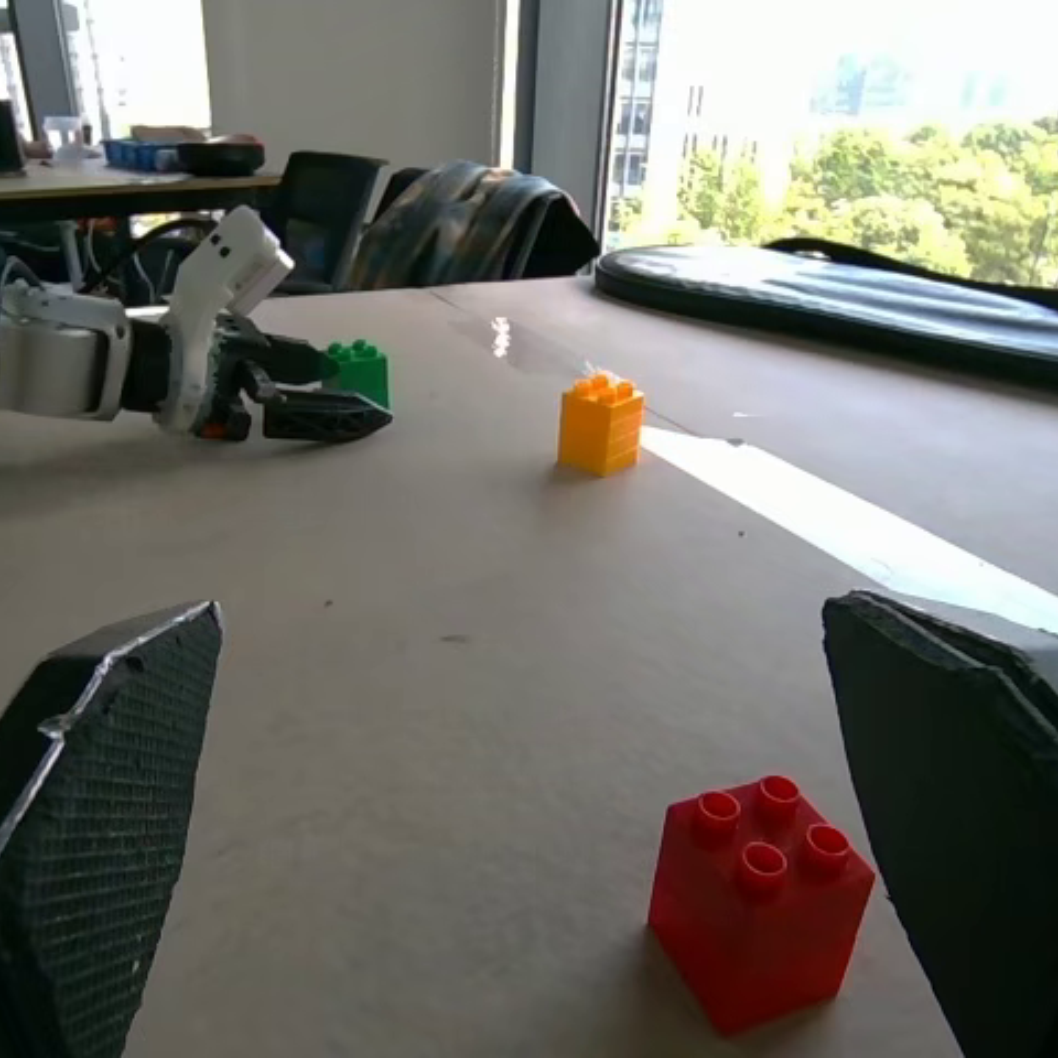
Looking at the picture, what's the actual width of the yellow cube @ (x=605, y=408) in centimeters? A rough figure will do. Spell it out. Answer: Four centimetres
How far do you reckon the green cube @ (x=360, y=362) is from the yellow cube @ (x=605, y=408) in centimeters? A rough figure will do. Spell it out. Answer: Fourteen centimetres
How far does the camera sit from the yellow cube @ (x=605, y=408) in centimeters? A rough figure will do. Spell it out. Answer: Forty-three centimetres
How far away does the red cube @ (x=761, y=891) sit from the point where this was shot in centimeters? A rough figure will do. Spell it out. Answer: Seventeen centimetres
